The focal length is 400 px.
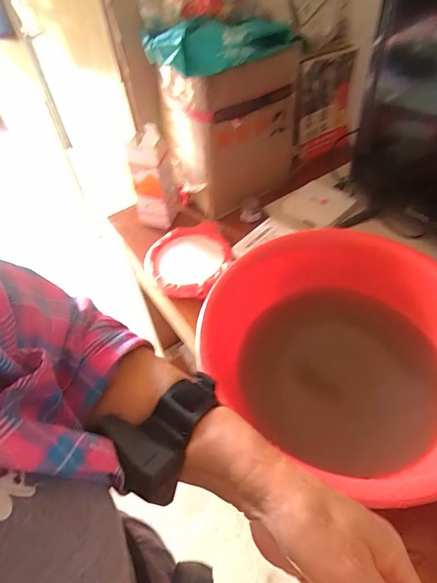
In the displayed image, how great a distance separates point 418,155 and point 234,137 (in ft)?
1.366

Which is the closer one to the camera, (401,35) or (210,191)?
(210,191)

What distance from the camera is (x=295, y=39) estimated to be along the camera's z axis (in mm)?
635

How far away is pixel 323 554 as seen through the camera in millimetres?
236

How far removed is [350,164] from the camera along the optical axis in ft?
2.700

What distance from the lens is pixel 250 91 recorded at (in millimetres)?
623

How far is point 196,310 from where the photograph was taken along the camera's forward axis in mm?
674

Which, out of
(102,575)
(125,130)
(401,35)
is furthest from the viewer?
(401,35)

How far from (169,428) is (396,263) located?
0.419 meters

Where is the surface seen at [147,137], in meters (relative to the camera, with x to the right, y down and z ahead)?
(-0.128, -0.277, 0.695)

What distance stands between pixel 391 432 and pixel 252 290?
253 millimetres

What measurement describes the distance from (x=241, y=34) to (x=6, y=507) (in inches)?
23.33

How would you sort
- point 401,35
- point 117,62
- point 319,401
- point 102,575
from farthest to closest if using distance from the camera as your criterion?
1. point 401,35
2. point 117,62
3. point 319,401
4. point 102,575

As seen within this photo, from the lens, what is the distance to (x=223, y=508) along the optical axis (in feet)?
3.906

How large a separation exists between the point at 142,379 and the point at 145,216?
0.526m

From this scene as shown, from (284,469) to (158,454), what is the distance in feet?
0.267

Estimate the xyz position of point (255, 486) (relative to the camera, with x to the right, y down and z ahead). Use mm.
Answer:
(23, 123, 264)

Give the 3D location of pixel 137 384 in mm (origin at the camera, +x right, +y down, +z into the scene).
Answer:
(-63, 71, 318)

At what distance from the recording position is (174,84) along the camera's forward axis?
2.045 feet

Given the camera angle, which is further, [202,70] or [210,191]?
[210,191]

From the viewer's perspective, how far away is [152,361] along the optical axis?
0.335 m

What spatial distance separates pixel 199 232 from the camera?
75.0cm

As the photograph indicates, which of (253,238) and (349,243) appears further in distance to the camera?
(253,238)
